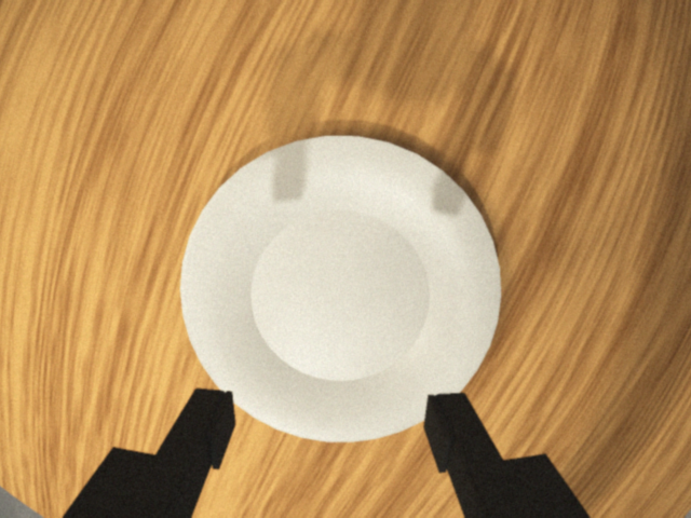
Q1. Distance of the plate seen at <340, 288> relative to point <680, 455>? Tell me briefly.
A1. Best guess: 37.5 centimeters.

Q2. the depth at the plate seen at <340, 288>? Tell me briefly.
A2. Estimated at 21.9 centimeters.

Q3. Estimate depth: point <363, 418>. Tell me briefly.
A3. It's about 22.8 centimeters away.

Q4. Work out which of point <13, 125> and point <680, 455> is closer to the camera. Tell me briefly.
A4. It's point <13, 125>.

Q5. Measure the straight-line distance from point <13, 125> to point <542, 19>. Tell me briefly.
A5. Somewhere around 35.3 centimeters.

Q6. Measure point <363, 418> to point <448, 24>, straight line. Tell me briefly.
A6. Estimated: 23.4 centimeters.

Q7. Checking: how far is point <542, 19> from my camera right now? Tell me briefly.
A7. Around 18.9 centimeters.

